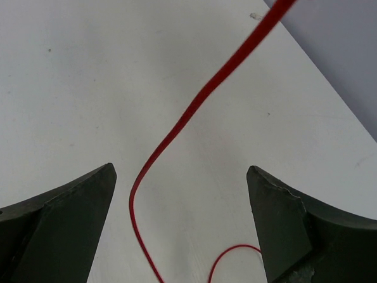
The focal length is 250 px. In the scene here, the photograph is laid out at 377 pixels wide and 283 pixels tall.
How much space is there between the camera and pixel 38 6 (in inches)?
19.35

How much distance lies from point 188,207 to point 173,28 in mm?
364

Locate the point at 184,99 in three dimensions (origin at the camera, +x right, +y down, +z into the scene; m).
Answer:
(-0.007, -0.072, 0.430)

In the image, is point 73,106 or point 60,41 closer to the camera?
point 73,106

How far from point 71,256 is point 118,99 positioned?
34.5 centimetres

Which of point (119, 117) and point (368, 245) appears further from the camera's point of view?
point (119, 117)

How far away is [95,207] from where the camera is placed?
0.391ft

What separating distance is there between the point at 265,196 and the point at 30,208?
3.73 inches

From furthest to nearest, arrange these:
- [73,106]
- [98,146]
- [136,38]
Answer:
[136,38] → [73,106] → [98,146]

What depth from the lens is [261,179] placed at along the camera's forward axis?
12.3 centimetres

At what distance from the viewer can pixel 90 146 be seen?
0.371 m

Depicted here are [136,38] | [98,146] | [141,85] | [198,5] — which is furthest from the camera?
[198,5]

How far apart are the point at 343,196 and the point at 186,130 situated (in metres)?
0.268

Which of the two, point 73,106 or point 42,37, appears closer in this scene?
point 73,106

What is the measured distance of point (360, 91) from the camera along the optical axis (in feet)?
1.503

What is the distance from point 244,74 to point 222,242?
0.308 m

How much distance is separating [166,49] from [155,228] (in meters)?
0.328

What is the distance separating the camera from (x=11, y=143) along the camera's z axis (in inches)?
14.08

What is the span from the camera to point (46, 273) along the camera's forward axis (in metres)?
0.081

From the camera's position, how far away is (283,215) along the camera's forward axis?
0.094m

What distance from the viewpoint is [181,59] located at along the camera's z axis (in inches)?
18.60

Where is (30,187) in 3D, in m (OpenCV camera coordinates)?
(-0.213, 0.062, 0.333)

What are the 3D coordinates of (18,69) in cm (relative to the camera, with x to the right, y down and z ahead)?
(-28.6, -12.1, 41.8)
